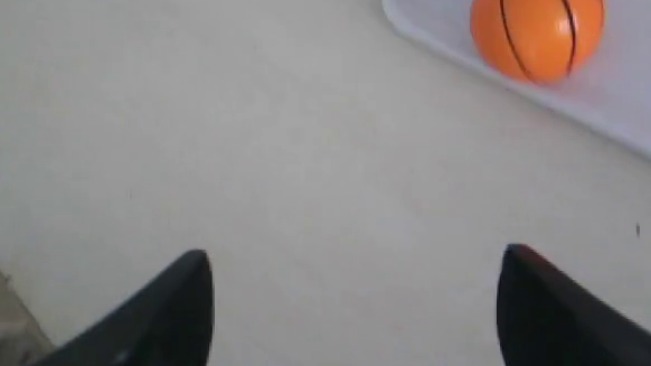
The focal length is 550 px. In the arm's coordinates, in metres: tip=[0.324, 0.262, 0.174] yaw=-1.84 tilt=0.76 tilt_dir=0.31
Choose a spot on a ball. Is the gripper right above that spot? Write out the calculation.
Ball: pixel (537, 13)
Spot straight below the gripper: (509, 289)
Error right in the picture ≈ 0.029 m
Error up in the picture ≈ 0.115 m
Picture right, in the arm's axes = (cos(yaw), sin(yaw)) = (cos(-1.84), sin(-1.84)) = (-0.266, -0.964)
Picture up, in the arm's axes = (-sin(yaw), cos(yaw)) = (0.964, -0.266)
Move = error right × picture right + error up × picture up = 0.029 × (-0.266, -0.964) + 0.115 × (0.964, -0.266) = (0.103, -0.059) m
New position = tip + move = (0.324, 0.262) + (0.103, -0.059) = (0.427, 0.203) m
Distance to move = √(0.103² + (-0.059)²) = 0.119 m
Lined up (within 0.02 m)? 0.119 ≥ 0.02, so no
